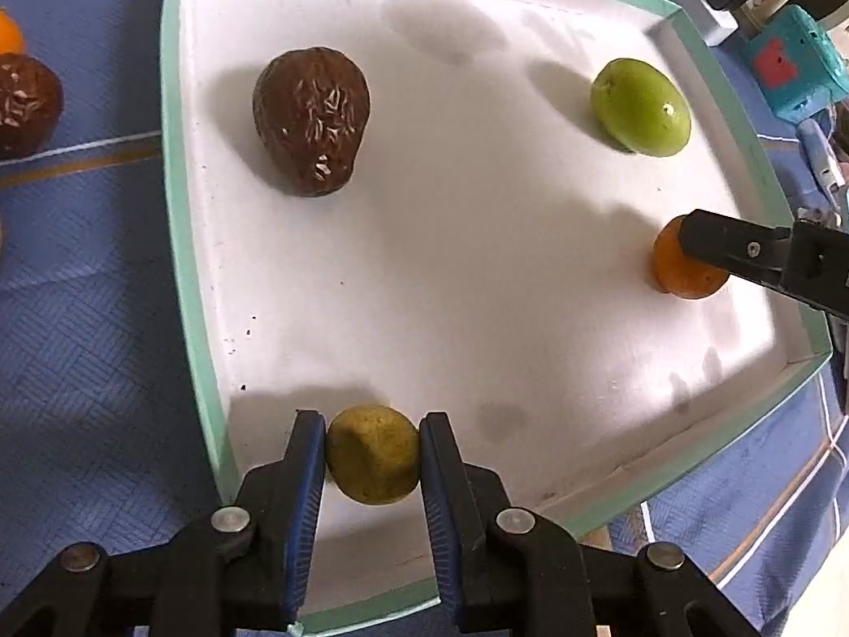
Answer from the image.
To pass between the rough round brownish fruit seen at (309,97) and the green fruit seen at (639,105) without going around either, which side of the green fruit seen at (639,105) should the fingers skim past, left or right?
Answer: left
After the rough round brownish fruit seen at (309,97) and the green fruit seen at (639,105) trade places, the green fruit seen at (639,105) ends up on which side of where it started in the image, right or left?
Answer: left
